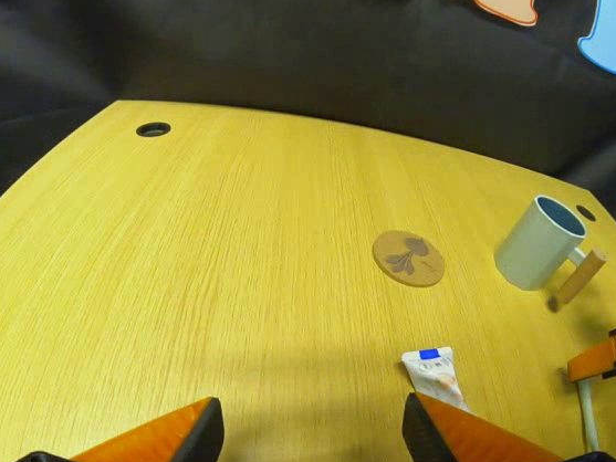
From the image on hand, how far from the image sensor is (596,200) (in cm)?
66.3

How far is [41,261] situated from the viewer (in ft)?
0.864

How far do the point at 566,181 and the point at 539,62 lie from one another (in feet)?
1.192

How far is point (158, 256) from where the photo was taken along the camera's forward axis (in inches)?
11.86

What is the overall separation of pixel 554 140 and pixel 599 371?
2.009 feet

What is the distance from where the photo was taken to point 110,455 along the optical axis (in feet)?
0.256

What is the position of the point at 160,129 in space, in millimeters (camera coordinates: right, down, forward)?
(-221, -177, 485)

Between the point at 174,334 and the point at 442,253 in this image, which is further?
the point at 442,253

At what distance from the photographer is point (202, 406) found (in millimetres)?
126

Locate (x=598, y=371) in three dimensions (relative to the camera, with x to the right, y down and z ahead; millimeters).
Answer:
(255, 132, 206)

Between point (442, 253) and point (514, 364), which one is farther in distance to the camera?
point (442, 253)

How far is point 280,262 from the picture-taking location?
1.071 ft

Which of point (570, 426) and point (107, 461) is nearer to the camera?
point (107, 461)

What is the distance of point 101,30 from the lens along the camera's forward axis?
42.2cm

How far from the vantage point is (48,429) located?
155 mm

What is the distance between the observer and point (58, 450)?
0.146 m

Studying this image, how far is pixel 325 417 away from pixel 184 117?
1.720 feet

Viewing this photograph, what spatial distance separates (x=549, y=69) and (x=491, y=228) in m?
0.411

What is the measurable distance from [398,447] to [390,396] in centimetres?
4.7

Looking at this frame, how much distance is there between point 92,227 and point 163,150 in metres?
0.177

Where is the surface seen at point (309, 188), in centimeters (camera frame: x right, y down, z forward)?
(0.1, -6.0, 43.3)

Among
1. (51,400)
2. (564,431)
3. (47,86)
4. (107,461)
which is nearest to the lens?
(107,461)

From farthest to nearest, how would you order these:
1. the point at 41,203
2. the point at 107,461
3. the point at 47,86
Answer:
the point at 47,86
the point at 41,203
the point at 107,461
